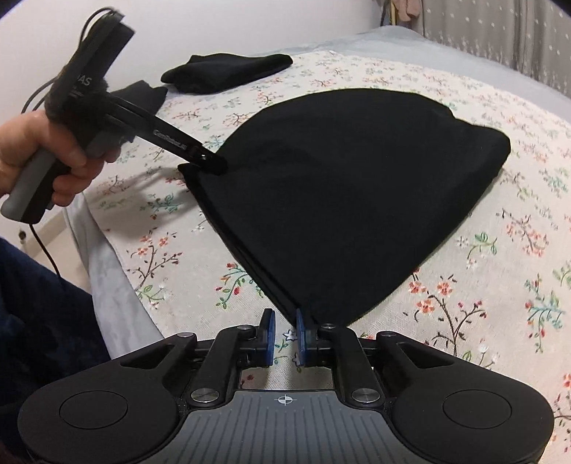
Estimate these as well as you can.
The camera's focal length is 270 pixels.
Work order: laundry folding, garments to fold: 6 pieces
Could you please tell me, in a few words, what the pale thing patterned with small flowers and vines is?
A floral bed sheet
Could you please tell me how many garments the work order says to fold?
The work order says to fold 6 pieces.
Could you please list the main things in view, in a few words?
Folded black clothing, floral sheet, hand-held gripper, hand
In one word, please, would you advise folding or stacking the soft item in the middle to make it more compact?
Folding
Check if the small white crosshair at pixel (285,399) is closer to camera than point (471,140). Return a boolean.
True
